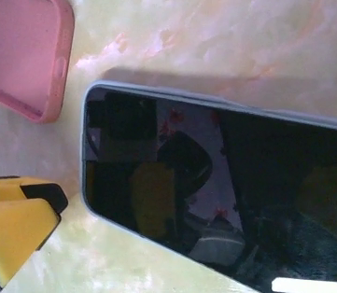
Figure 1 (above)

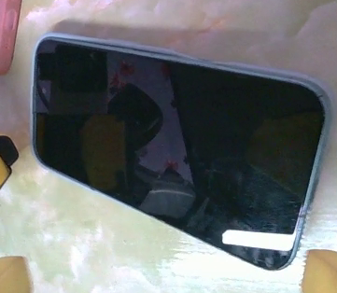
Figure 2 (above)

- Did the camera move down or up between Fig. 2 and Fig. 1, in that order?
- Up
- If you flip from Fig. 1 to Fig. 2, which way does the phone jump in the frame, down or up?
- Up
